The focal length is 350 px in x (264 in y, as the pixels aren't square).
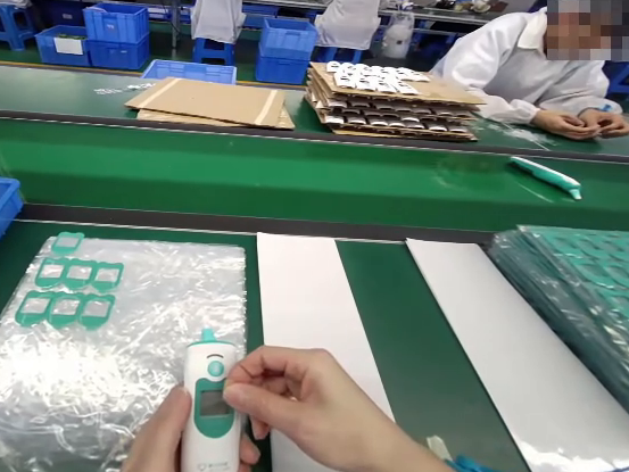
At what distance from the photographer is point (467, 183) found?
53.73 inches

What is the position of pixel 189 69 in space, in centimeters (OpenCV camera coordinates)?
(-57.2, -104.5, 144.5)

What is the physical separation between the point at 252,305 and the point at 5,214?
1.120ft

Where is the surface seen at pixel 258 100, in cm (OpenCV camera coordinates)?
(-13.2, -45.7, 83.9)

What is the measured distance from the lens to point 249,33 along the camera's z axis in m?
2.841

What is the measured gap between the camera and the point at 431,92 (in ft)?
2.741

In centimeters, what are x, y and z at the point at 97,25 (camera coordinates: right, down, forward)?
(-157.3, -204.5, 197.4)

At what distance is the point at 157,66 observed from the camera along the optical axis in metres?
1.424

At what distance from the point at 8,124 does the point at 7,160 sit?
0.137 meters

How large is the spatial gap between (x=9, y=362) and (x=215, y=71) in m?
1.671

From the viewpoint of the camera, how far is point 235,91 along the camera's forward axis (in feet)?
2.841

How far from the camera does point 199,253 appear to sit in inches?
17.22

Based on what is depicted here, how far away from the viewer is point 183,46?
3087mm

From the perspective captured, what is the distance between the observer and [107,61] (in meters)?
2.409

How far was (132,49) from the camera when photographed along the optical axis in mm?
2396
